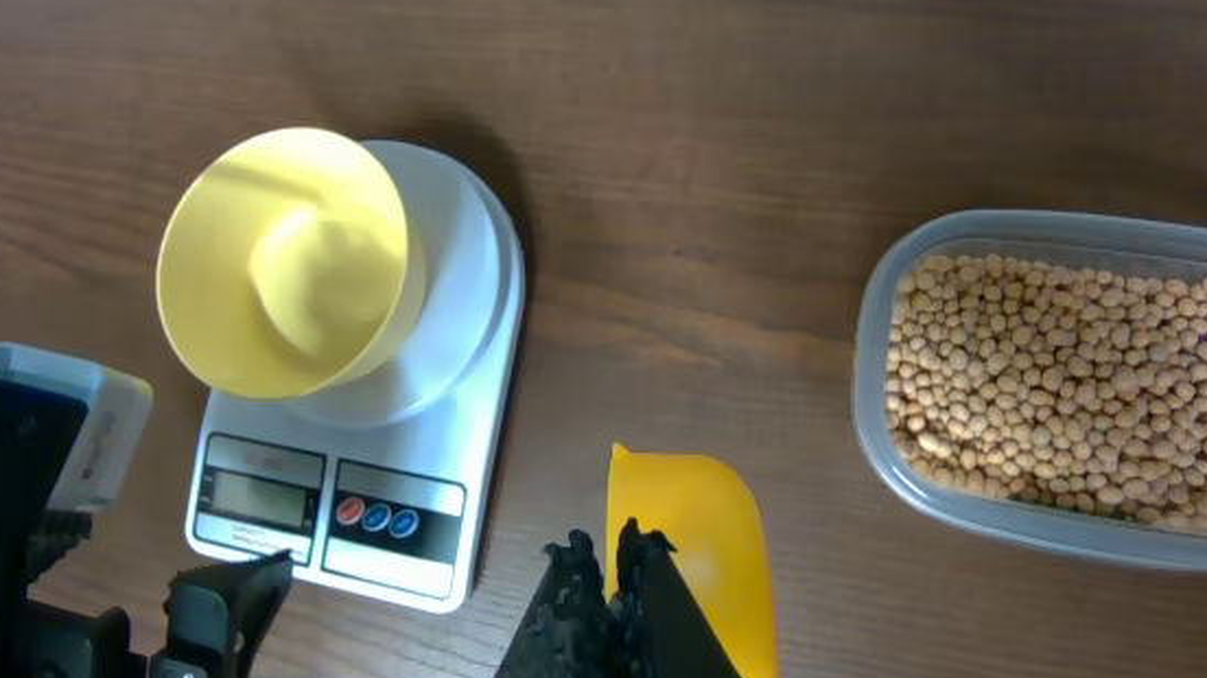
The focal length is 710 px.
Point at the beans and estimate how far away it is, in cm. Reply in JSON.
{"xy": [1079, 383], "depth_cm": 26.1}
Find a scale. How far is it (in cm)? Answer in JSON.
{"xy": [471, 307], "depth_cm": 32.8}
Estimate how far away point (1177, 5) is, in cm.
33.6
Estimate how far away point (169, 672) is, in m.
0.21
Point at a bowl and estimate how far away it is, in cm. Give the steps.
Position in the image: (280, 263)
Edge pixels: (238, 145), (330, 386)
Span in the image = √((330 − 238)² + (386 − 145)²) = 258 px
Actual span ≈ 11.4 cm
Depth = focal length × actual span / span in the image = 710 × 11.4 / 258 = 31.4 cm
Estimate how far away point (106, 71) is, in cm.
43.8
